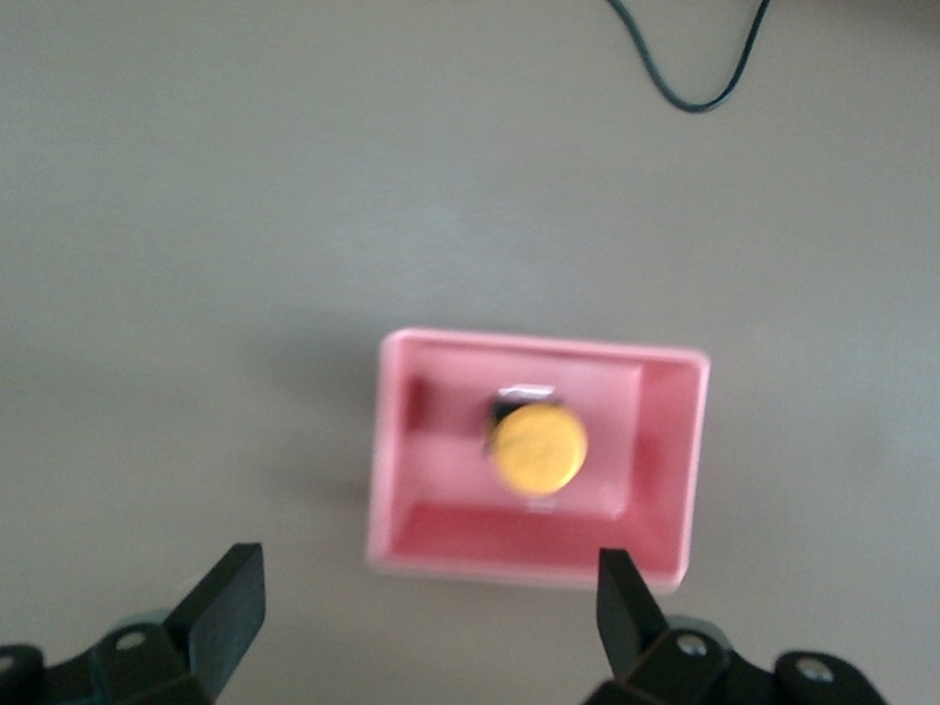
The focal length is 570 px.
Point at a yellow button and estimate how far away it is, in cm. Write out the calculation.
Location: (539, 451)
Edges: (504, 482), (573, 413)
Apparent size = √((573 − 504)² + (482 − 413)²) = 98 px
Real size ≈ 4.1 cm
Distance = focal length × real size / apparent size = 570 × 4.1 / 98 = 23.8 cm
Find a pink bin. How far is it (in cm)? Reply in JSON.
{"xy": [442, 545], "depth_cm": 27.7}
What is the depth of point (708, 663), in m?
0.099
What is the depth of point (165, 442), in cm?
32.2
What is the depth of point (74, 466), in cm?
32.3
